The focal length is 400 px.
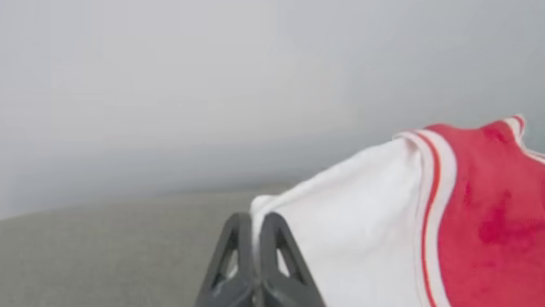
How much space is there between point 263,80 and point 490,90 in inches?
10.91

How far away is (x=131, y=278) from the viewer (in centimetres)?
36.9

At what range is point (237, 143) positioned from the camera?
0.548m

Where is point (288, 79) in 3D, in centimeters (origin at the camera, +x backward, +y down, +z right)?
(-46.3, -8.4, 1.7)

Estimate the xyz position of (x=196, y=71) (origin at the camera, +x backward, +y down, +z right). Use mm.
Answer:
(-446, -91, -84)

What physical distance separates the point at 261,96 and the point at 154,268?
0.228 m

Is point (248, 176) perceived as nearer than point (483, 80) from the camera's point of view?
No

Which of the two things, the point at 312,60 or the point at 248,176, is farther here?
the point at 248,176

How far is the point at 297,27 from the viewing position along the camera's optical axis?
40.9 cm

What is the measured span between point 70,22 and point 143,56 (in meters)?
0.075

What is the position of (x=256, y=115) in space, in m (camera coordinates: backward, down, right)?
(-0.507, -0.047, -0.020)

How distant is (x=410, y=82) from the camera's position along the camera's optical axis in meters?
0.479

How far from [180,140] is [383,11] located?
296 millimetres

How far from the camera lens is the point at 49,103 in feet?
1.521

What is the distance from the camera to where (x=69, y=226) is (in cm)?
40.2

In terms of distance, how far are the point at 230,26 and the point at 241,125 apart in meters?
0.148

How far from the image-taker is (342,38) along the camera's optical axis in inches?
16.62

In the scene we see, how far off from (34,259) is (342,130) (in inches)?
15.13

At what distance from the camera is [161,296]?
359 millimetres

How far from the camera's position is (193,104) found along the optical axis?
48.7cm
